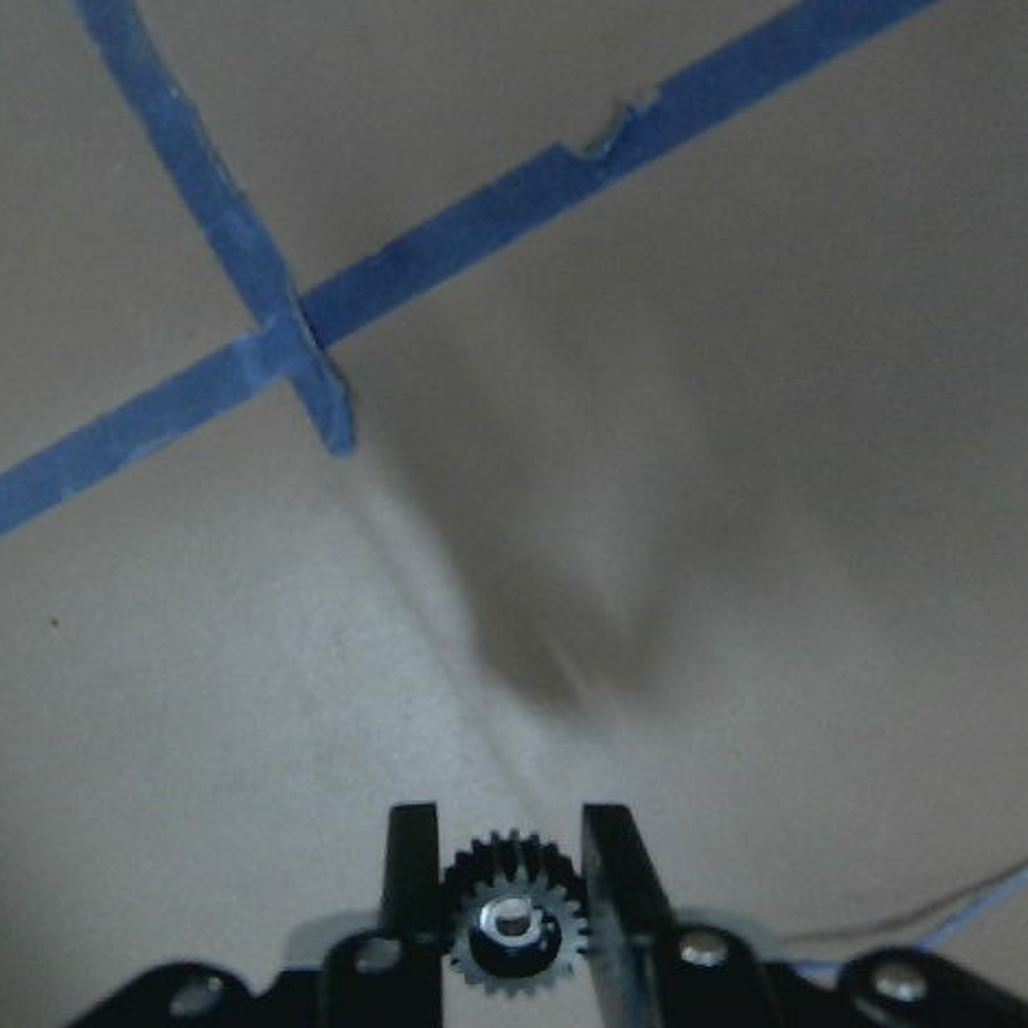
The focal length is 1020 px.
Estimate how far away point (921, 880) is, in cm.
18.7
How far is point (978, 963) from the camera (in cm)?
19.0
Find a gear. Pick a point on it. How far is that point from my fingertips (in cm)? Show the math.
Where the fingertips would meet: at (509, 869), depth ~ 16.0 cm
Gear: at (514, 891), depth ~ 13.9 cm
Ahead = object depth - fingertip depth = 13.9 - 16.0 = -2.1 cm
Right of the fingertips ~ -0.1 cm
Down from the fingertips ~ -0.5 cm
Distance = sqrt(ahead**2 + right**2 + down**2) = sqrt((-2.1)**2 + (-0.1)**2 + (-0.5)**2) = 2.2 cm
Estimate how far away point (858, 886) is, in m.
0.189
